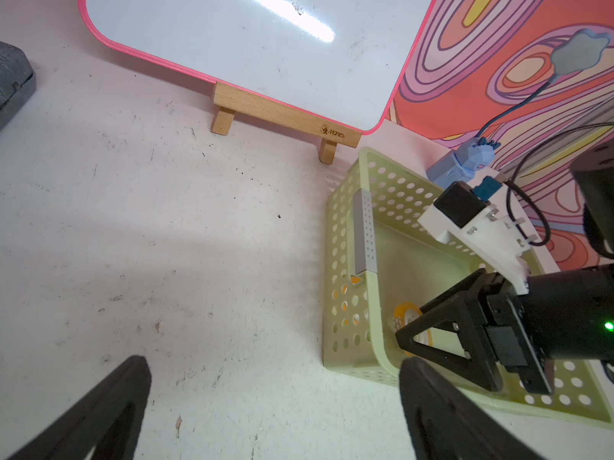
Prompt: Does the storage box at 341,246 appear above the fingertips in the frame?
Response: Yes

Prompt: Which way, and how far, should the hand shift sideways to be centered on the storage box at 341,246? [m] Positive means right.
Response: +0.066

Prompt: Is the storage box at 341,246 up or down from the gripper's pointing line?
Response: down

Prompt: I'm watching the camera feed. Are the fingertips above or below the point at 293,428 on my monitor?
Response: Above

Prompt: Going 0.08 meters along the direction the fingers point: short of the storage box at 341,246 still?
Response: Yes

